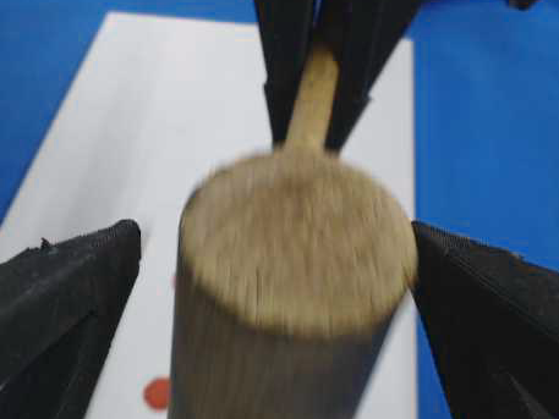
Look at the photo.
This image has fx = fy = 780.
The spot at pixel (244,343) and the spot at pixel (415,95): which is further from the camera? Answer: The spot at pixel (415,95).
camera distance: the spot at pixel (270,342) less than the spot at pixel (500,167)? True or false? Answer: True.
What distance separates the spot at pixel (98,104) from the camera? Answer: 19.4 inches.
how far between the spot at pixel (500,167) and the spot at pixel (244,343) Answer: 14.5 inches.
